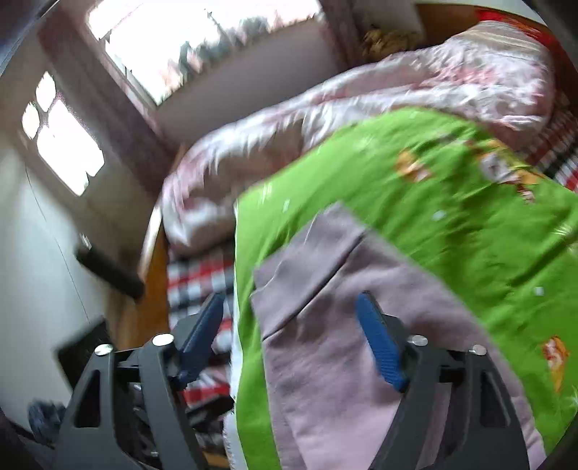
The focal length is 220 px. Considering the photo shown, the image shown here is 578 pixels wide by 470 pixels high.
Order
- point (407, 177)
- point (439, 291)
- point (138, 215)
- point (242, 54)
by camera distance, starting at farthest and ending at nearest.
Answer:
1. point (138, 215)
2. point (242, 54)
3. point (407, 177)
4. point (439, 291)

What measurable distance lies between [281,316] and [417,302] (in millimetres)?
132

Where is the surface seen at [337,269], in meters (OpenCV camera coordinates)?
(0.049, 0.028, 0.221)

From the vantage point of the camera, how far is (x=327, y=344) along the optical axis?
0.193 metres

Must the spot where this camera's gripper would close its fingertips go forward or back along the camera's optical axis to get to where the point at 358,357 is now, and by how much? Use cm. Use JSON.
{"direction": "forward", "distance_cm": 4.3}

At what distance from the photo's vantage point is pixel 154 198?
1701mm

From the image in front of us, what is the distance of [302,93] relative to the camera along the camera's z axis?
1553 mm

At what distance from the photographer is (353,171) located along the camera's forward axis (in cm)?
30.4

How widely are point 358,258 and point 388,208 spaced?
8.1 cm

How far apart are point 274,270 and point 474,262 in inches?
9.17

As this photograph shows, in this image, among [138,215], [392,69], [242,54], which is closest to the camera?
[392,69]

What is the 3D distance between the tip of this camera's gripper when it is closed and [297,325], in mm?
92

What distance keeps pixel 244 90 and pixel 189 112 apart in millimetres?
495

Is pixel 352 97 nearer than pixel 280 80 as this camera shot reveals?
Yes

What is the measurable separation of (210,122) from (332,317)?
1.871m

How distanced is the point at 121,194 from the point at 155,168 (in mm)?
392

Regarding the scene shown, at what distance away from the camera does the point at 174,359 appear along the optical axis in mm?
65

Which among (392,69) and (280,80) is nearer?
(392,69)

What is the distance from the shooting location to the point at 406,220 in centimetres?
22.9

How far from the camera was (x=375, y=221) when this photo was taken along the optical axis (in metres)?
0.250

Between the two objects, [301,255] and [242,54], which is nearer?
[301,255]

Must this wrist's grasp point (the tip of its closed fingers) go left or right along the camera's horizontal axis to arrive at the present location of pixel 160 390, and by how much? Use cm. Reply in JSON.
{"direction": "left", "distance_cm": 3.8}

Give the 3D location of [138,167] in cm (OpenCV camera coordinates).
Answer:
(-124.7, -61.0, 148.4)

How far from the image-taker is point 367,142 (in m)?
0.330

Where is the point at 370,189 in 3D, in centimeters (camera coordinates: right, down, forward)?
(10.6, -6.6, 27.2)

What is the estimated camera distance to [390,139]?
0.307 m

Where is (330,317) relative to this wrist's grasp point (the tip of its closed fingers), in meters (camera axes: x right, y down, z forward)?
(0.038, 0.037, 0.074)
